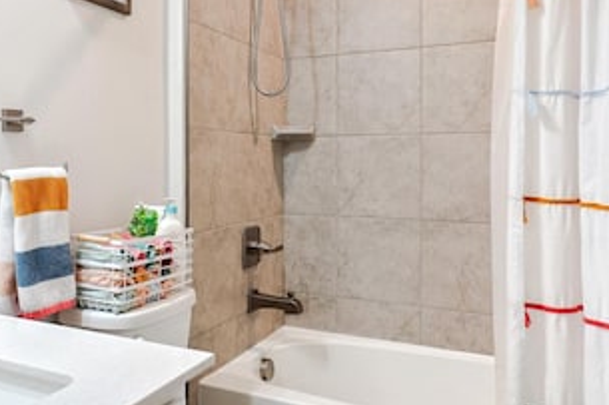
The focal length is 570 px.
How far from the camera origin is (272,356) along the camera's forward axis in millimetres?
2246

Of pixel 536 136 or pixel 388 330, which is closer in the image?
pixel 536 136

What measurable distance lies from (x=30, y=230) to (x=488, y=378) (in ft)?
5.63

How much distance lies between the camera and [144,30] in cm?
169

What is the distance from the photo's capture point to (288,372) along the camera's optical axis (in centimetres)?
229

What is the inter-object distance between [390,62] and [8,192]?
1655mm

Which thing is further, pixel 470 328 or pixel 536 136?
pixel 470 328

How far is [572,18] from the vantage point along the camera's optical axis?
1.53 m

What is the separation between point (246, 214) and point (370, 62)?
0.82 metres

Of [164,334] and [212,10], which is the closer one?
[164,334]

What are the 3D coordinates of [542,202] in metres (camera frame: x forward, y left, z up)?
(1.54, -0.60, 0.00)

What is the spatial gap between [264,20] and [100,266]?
1441 millimetres

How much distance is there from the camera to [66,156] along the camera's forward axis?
1.38 meters

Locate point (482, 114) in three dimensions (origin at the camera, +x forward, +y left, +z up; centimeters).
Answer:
(225, -66, 34)

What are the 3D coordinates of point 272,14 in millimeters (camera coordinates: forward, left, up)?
(2414, 149, 800)

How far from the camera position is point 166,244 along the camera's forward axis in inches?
54.6

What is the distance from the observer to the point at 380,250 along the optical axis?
242 cm

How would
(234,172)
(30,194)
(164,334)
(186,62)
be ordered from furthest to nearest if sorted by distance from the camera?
(234,172) > (186,62) > (164,334) > (30,194)

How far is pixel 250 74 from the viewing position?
2241mm

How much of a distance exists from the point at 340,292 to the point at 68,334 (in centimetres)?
161

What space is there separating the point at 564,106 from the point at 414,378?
122 centimetres

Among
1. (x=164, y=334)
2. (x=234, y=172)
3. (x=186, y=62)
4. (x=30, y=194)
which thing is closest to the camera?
(x=30, y=194)

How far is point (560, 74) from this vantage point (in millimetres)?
1510
